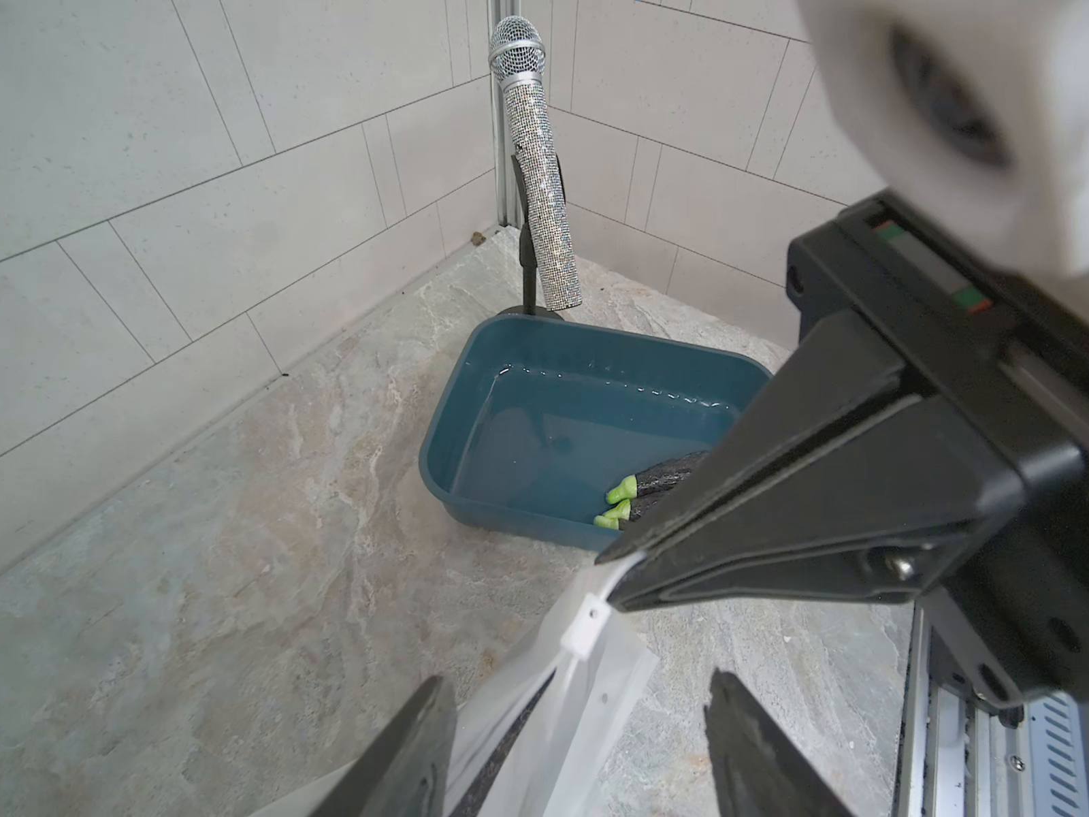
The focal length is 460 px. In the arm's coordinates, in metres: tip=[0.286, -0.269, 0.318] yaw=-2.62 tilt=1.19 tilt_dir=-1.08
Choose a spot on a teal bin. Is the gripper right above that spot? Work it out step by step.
Teal bin: at (444, 425)
Going straight down, the gripper lands at: (551, 807)
Gap right in the image ≈ -0.119 m
Gap up in the image ≈ 0.273 m
Image right, in the arm's axes = (cos(yaw), sin(yaw)) = (cos(-2.62), sin(-2.62)) = (-0.867, -0.498)
Image up, in the arm's axes = (-sin(yaw), cos(yaw)) = (0.498, -0.867)
Move = gap right * image right + gap up * image up = -0.119 * (-0.867, -0.498) + 0.273 * (0.498, -0.867) = (0.239, -0.177) m
New position = tip + move = (0.286, -0.269) + (0.239, -0.177) = (0.525, -0.446) m
Distance to move = sqrt(0.239^2 + (-0.177)^2) = 0.297 m
Lined up (within 0.02 m)? 0.297 >= 0.02, so no
